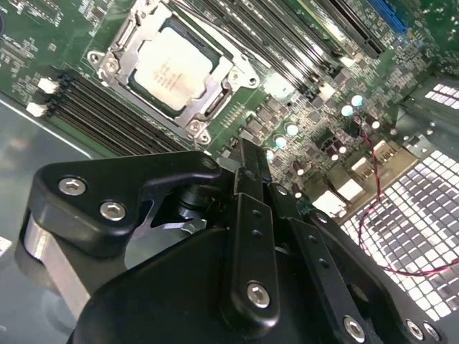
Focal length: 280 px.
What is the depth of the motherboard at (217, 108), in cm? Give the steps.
Real size ≈ 26.9 cm
Opposite edges: (24, 108), (398, 108)
Size in the image = 398 − 24 = 374 px
Depth = focal length × real size / size in the image = 280 × 26.9 / 374 = 20.1 cm
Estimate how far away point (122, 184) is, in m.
0.081
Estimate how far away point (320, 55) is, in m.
0.191
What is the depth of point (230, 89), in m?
0.202
